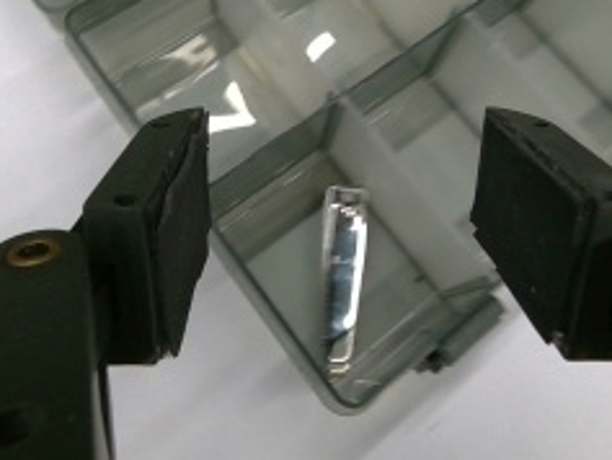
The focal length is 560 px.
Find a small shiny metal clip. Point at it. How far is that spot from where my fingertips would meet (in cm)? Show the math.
Where the fingertips would meet: pixel (360, 162), depth: about 11.2 cm
Small shiny metal clip: pixel (342, 275), depth: about 17.2 cm
Ahead = object depth - fingertip depth = 17.2 - 11.2 = 6.0 cm
Right of the fingertips: about 0.0 cm
Down from the fingertips: about 3.6 cm
Straight-line distance = sqrt(ahead^2 + right^2 + down^2) = sqrt(6.0^2 + 0.0^2 + 3.6^2) = 7.0 cm
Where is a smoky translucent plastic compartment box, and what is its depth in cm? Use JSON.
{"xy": [435, 37], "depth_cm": 16.6}
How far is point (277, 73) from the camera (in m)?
0.181
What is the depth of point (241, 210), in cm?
17.9
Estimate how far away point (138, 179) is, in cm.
8.0
